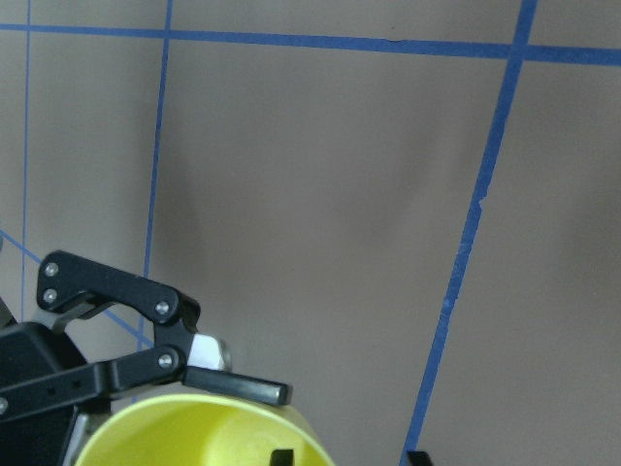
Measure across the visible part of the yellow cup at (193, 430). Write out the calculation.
Physical size ≈ 7.6 cm
Edge pixels: (98, 430), (311, 430)
Size in the image = 311 − 98 = 213 px
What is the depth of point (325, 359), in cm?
43.2
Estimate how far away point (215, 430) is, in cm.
20.5
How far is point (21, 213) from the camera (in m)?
0.86
